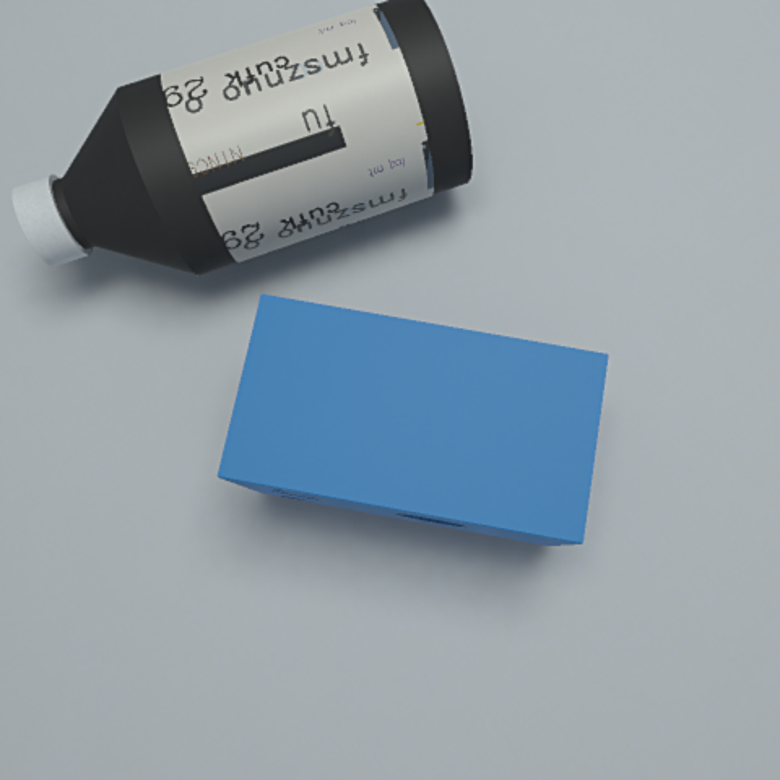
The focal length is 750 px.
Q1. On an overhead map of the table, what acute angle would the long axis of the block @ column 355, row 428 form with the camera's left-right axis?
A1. 11 degrees.

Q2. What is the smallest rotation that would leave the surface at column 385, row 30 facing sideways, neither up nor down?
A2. 78 degrees.

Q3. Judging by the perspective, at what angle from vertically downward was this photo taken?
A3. 13 degrees.

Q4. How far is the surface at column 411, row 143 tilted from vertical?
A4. 36 degrees.

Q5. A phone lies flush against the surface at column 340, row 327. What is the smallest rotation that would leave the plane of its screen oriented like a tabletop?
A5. 0 degrees.

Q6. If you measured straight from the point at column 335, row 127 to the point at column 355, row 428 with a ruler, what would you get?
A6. 4 in.

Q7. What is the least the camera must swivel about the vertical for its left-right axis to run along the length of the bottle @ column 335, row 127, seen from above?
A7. 20 degrees.

